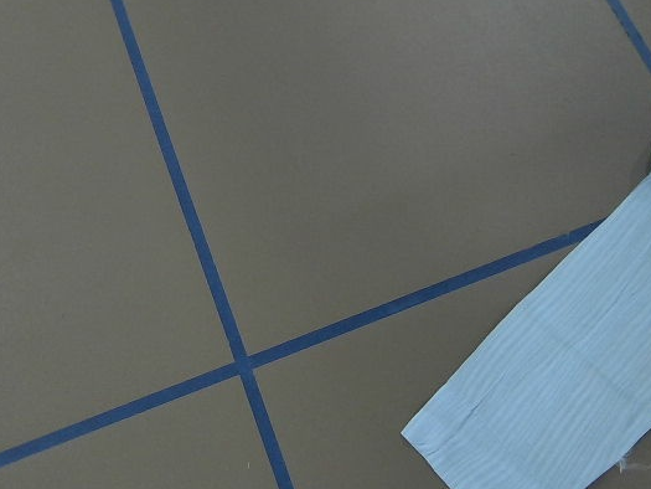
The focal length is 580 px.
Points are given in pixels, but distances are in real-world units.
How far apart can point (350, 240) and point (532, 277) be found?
0.466 feet

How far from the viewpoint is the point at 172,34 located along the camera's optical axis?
1.654 ft

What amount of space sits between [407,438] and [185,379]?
16.8 cm

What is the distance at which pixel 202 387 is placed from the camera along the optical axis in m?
0.421

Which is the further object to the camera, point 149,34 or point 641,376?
point 149,34

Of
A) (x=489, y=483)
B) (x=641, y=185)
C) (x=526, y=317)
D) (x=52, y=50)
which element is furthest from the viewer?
(x=52, y=50)

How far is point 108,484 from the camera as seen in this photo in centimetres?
40.3

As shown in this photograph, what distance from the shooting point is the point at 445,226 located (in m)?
0.455

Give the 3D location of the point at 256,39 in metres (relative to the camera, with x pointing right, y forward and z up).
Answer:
(-0.060, 0.502, 0.177)

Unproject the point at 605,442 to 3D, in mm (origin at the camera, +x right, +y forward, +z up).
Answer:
(198, 408, -140)

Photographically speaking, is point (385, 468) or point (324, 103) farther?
point (324, 103)

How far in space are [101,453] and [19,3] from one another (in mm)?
397

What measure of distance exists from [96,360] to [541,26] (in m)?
0.456

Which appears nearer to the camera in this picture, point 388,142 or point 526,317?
point 526,317

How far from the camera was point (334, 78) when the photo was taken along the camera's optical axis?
491 millimetres

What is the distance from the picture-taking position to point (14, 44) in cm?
50.3

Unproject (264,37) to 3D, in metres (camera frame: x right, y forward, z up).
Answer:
(-0.052, 0.502, 0.178)

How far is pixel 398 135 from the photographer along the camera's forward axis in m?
0.476

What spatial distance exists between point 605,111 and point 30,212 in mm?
475

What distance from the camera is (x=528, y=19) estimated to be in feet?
1.660

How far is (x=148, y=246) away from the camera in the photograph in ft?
1.482

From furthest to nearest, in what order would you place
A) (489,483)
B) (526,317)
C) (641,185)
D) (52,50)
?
(52,50) > (641,185) > (526,317) > (489,483)

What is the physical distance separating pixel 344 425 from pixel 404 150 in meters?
0.221
